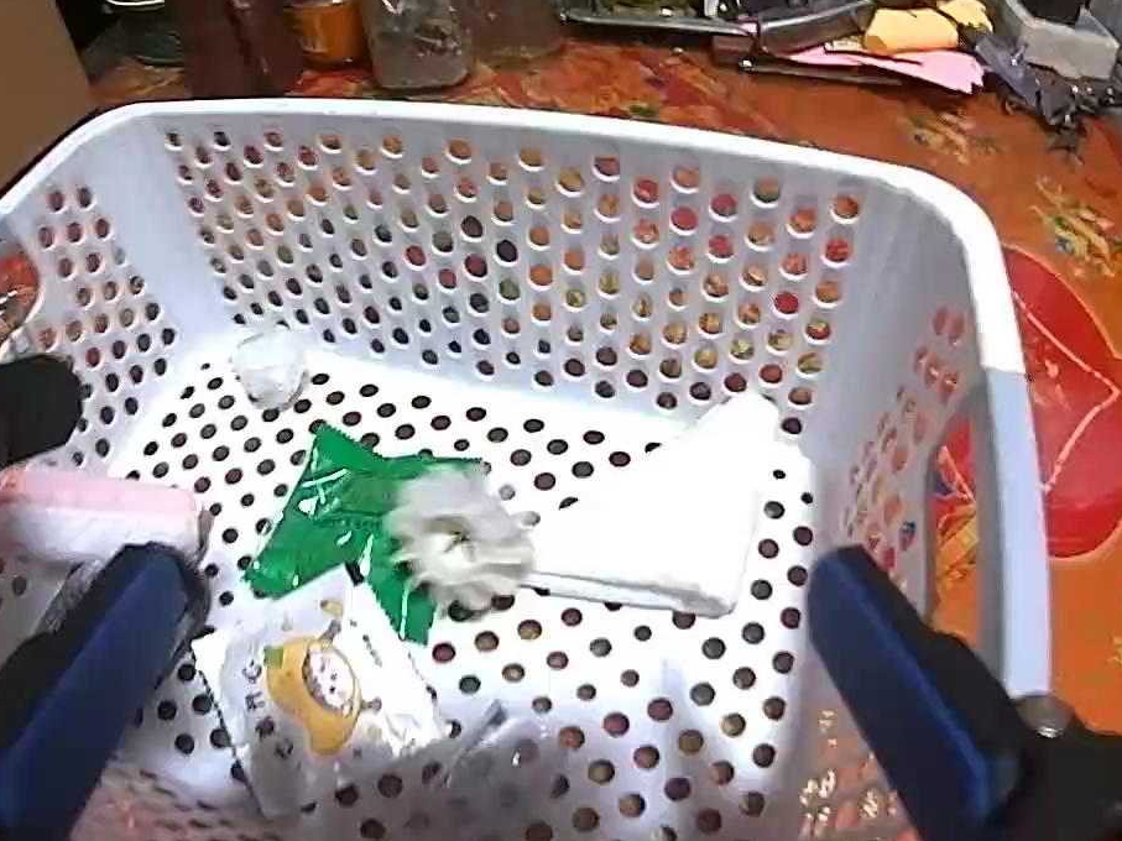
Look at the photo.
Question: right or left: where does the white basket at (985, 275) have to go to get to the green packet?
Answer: Left.

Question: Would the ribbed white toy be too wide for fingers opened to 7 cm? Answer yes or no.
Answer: No.

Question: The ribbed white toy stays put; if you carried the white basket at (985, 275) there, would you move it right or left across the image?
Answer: Left.

